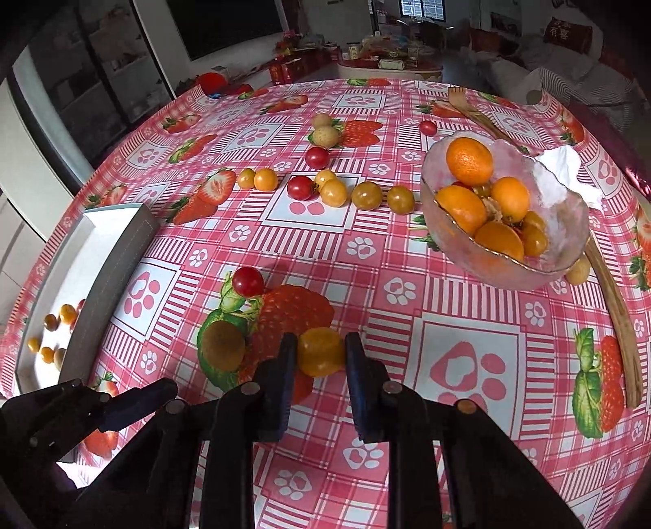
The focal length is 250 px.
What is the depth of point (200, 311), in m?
0.16
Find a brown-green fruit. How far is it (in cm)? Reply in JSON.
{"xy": [223, 346], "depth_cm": 12.1}
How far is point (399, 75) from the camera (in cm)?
104.1
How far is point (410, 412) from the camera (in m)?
0.07
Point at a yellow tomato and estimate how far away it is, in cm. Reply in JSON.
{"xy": [321, 354], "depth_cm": 11.0}
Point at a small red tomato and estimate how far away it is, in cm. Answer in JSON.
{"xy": [247, 281], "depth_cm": 14.8}
